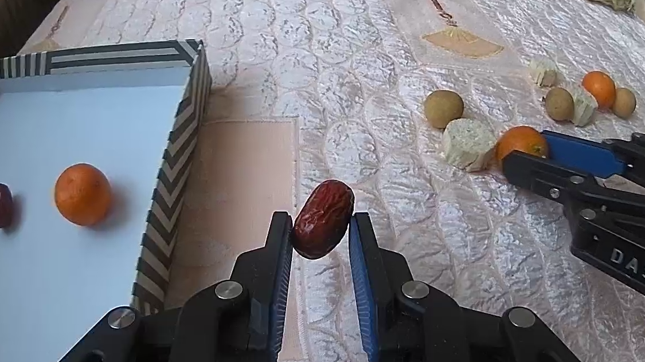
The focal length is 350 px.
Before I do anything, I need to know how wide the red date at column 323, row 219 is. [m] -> Maybe 0.017 metres.
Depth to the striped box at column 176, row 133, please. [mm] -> The striped box at column 176, row 133 sits about 156 millimetres away.
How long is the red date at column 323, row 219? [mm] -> It's about 29 millimetres long.
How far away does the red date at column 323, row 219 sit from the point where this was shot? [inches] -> Roughly 4.5 inches from the viewpoint.
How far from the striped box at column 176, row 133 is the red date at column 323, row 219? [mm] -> About 84 millimetres, straight-line.
